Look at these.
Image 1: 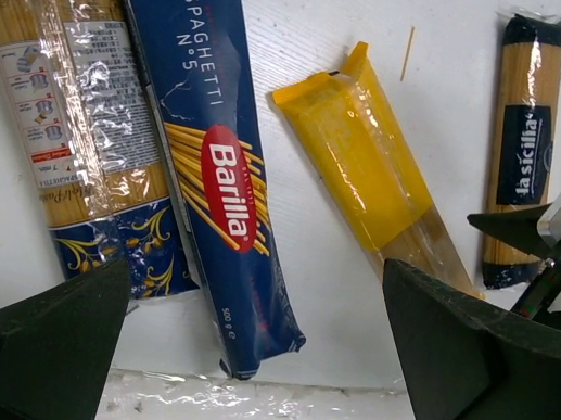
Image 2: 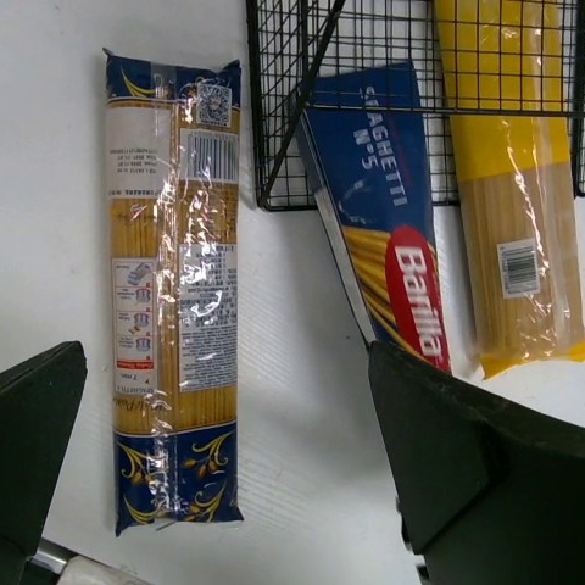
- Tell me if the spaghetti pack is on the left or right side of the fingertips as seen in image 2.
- Left.
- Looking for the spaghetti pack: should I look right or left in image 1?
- Left.
